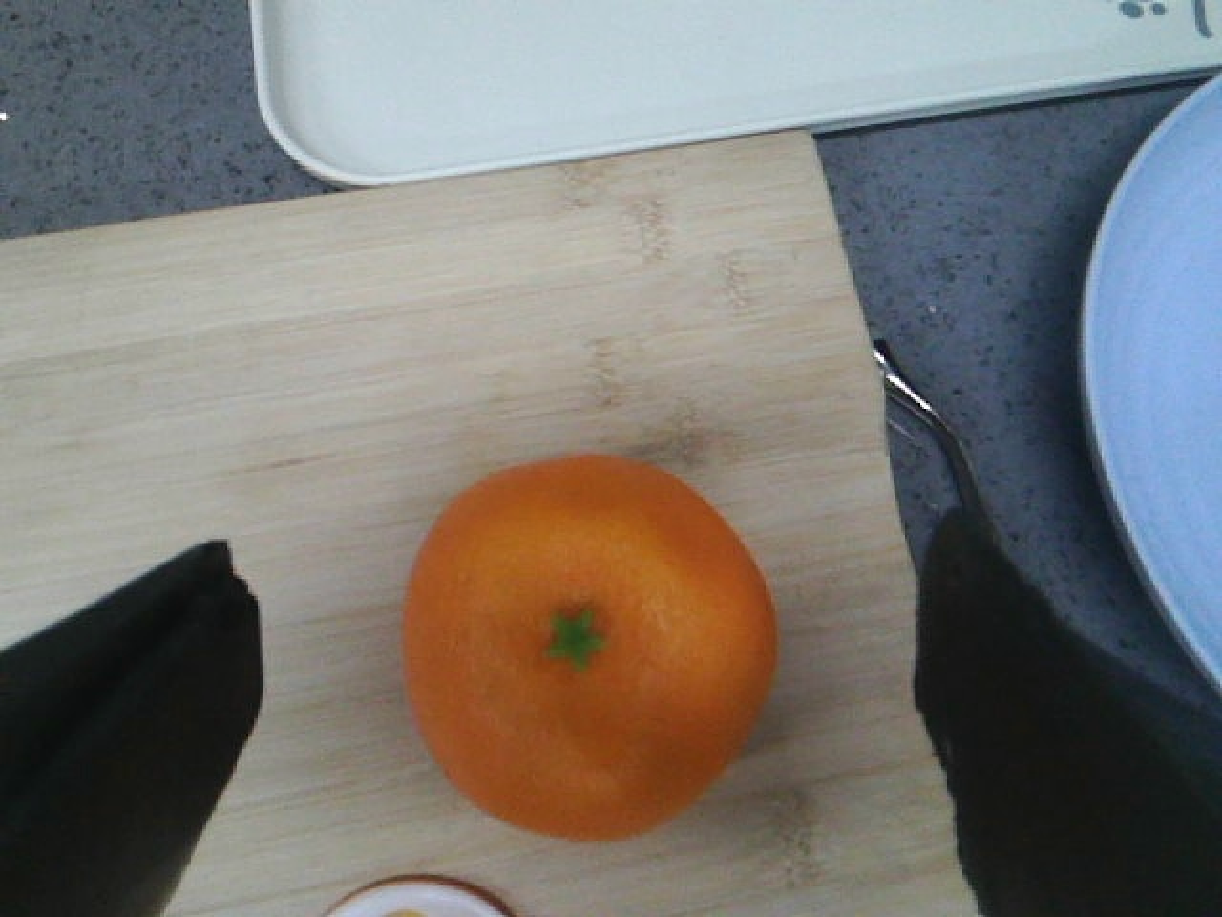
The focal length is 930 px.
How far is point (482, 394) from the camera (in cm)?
23.8
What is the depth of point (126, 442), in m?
0.232
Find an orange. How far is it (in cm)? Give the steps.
Location: (592, 621)
Endpoints: (589, 455), (589, 837)
Apparent size = 837 − 455 = 382 px
True size ≈ 7.0 cm
Distance = focal length × true size / apparent size = 930 × 7.0 / 382 = 17.0 cm
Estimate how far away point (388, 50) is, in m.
0.285
